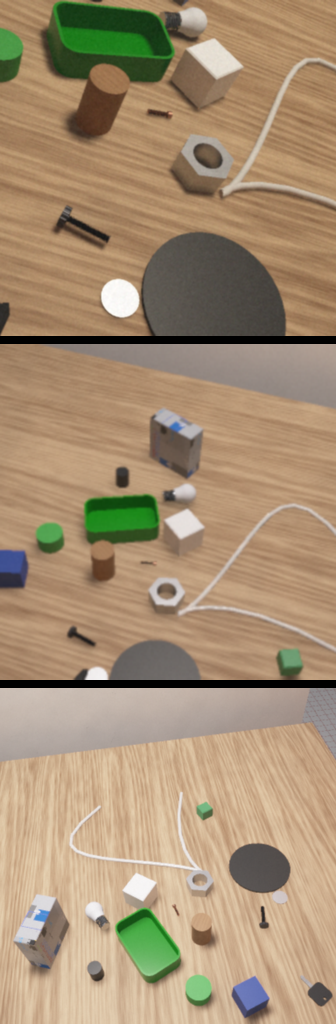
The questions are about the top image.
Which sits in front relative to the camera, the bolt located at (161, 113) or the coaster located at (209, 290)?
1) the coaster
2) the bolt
1
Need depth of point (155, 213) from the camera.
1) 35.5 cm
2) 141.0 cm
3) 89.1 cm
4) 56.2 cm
1
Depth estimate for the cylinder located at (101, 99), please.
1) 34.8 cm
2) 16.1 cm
1
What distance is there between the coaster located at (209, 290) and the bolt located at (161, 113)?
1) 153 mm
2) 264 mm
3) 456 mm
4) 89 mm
1
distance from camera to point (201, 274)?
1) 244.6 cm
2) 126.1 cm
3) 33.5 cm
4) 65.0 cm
3
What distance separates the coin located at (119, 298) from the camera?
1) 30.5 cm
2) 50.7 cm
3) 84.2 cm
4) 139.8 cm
1
